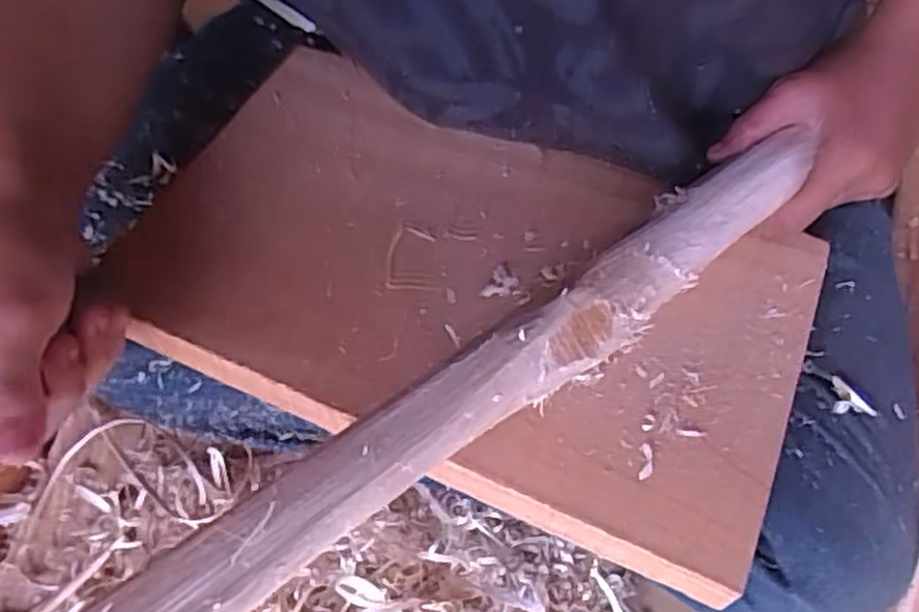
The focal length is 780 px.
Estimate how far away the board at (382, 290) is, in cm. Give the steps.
Edges: (156, 199), (775, 476)
Actual size ≈ 34.2 cm
Size in the image = √((775 − 156)² + (476 − 199)²) = 678 px
Depth = focal length × actual size / size in the image = 780 × 34.2 / 678 = 39.3 cm
